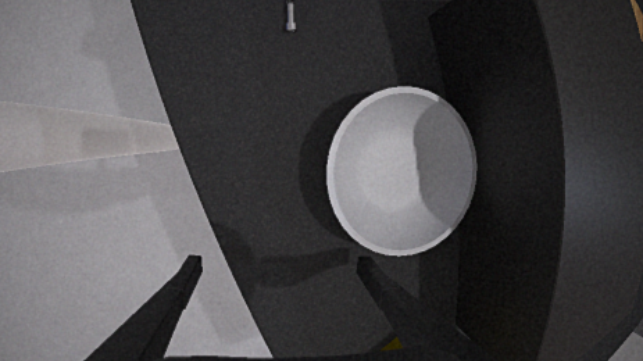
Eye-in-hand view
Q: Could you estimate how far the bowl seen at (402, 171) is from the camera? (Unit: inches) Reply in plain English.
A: Along the camera's viewing axis, the bowl seen at (402, 171) is 6.6 inches out.
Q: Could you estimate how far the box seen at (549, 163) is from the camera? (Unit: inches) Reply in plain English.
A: Along the camera's viewing axis, the box seen at (549, 163) is 4.1 inches out.
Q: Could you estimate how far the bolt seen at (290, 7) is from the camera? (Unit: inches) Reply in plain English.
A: Along the camera's viewing axis, the bolt seen at (290, 7) is 5.7 inches out.
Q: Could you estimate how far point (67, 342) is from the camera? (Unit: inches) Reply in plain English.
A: Along the camera's viewing axis, point (67, 342) is 39.9 inches out.
